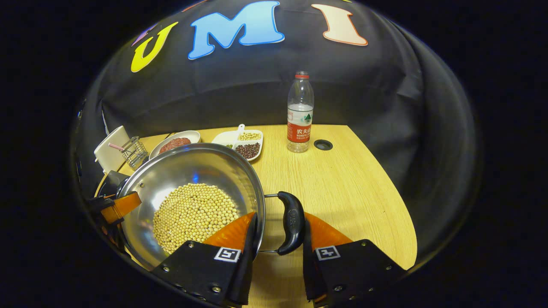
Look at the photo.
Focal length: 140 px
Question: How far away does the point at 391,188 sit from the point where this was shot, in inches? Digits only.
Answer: 8.6

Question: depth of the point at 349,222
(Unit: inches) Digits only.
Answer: 7.0

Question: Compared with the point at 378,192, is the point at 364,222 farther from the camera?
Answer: nope

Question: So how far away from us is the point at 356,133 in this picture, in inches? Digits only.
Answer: 18.7

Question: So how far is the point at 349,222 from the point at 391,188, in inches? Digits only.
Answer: 5.8

